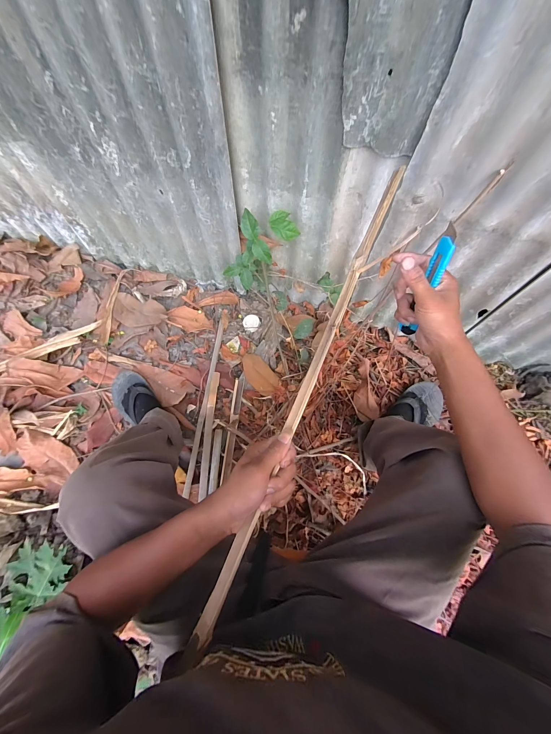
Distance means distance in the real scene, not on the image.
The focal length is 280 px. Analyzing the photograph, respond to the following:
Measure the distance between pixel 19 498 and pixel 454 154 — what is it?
4.228 feet

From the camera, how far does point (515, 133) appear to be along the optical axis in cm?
43.1

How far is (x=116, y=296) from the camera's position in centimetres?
97.9

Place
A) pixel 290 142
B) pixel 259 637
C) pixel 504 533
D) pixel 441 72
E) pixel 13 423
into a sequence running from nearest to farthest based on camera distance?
pixel 504 533 → pixel 259 637 → pixel 441 72 → pixel 290 142 → pixel 13 423

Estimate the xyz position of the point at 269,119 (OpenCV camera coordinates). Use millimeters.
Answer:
(-10, -459, 515)

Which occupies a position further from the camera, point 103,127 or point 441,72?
point 103,127

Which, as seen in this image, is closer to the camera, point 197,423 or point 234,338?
point 197,423

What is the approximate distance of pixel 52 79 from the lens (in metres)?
0.535

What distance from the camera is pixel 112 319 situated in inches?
37.06

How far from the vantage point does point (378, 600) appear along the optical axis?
1.295 ft

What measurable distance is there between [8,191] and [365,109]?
108.2cm

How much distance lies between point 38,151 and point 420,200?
35.97 inches

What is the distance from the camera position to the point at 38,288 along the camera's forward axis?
3.361ft

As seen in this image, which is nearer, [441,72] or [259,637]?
[259,637]

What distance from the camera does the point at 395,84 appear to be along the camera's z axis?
1.418ft

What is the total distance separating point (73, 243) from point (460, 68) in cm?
119.1

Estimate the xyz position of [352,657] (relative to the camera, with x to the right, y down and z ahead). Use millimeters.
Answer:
(87, 327, 312)

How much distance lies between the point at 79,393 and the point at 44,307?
1.251 feet

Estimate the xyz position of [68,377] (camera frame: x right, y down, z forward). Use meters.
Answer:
(-0.670, 0.033, 0.895)

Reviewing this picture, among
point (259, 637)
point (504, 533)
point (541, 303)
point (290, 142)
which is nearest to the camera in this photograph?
point (504, 533)

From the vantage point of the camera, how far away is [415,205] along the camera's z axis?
0.559 m

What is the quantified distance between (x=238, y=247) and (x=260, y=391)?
419 mm

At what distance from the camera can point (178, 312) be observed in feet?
3.054
